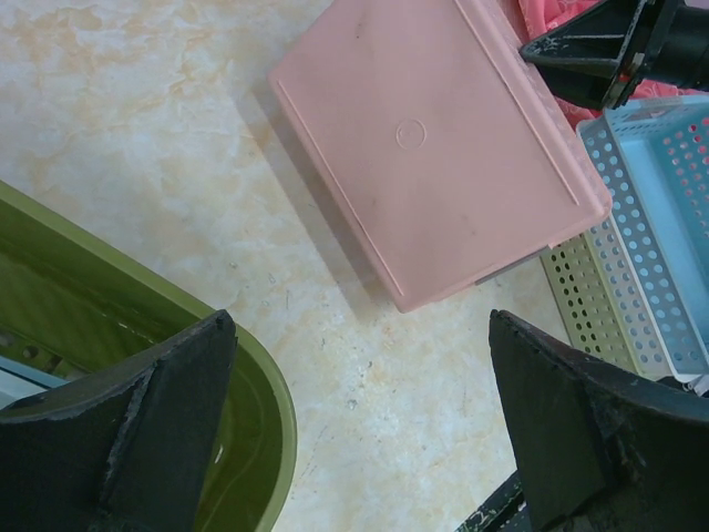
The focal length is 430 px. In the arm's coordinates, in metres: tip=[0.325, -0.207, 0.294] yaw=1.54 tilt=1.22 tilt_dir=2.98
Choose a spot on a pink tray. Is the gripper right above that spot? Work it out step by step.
Pink tray: pixel (454, 165)
Going straight down, the gripper lands at: (262, 379)
Offset right in the picture ~ 0.118 m
Offset up in the picture ~ 0.157 m
Picture right, in the arm's axes = (cos(yaw), sin(yaw)) = (cos(1.54), sin(1.54)) = (0.031, 1.000)
Picture up, in the arm's axes = (-sin(yaw), cos(yaw)) = (-1.000, 0.031)
Move = offset right * picture right + offset up * picture up = 0.118 * (0.031, 1.000) + 0.157 * (-1.000, 0.031) = (-0.153, 0.123) m
Goal = tip + move = (0.325, -0.207) + (-0.153, 0.123) = (0.172, -0.084) m
Distance to move = sqrt((-0.153)**2 + 0.123**2) = 0.196 m
Lined up (within 0.02 m)? 0.196 >= 0.02, so no
